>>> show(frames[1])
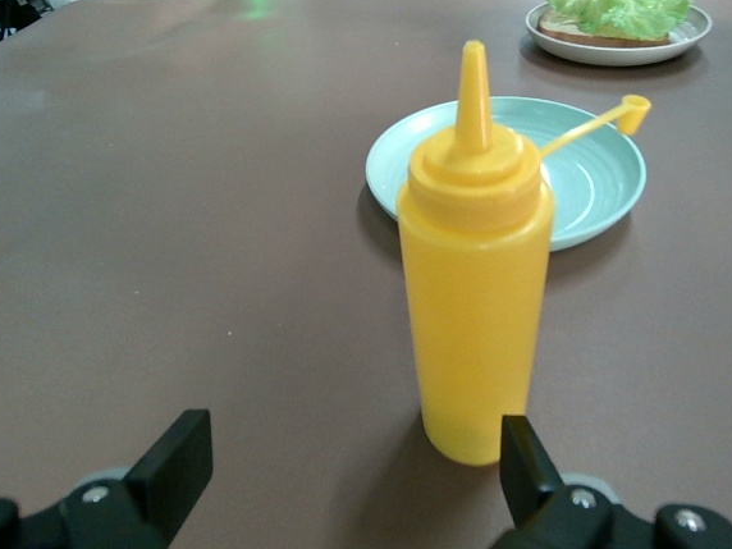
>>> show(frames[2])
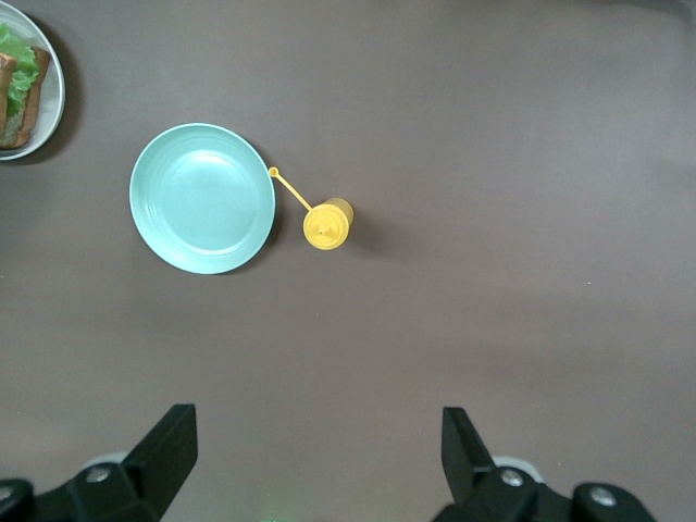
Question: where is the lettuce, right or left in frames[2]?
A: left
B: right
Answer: A: left

